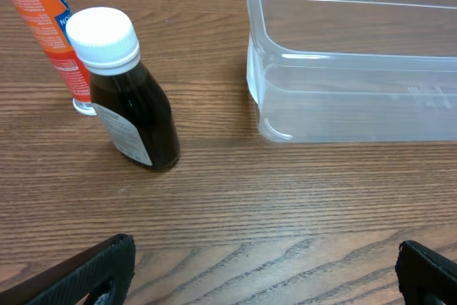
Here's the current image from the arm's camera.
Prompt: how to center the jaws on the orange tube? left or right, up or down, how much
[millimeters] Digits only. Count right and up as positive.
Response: -133, +76

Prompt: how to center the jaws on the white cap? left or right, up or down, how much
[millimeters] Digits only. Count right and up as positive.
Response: -76, +66

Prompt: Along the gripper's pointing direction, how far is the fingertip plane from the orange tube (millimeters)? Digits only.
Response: 116

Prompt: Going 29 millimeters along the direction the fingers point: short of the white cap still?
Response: yep

